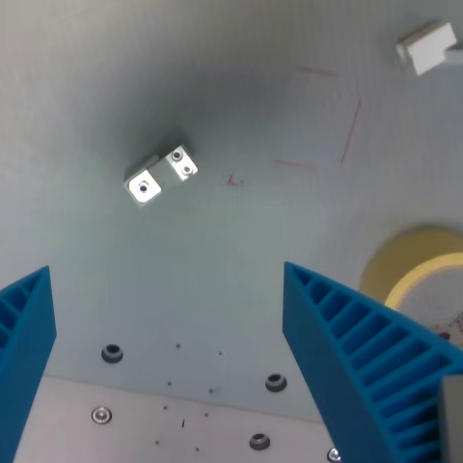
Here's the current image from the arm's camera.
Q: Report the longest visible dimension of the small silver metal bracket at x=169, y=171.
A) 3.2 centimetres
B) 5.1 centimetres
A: B
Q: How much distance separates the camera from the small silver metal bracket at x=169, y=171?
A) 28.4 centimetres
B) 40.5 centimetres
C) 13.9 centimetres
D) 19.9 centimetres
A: B
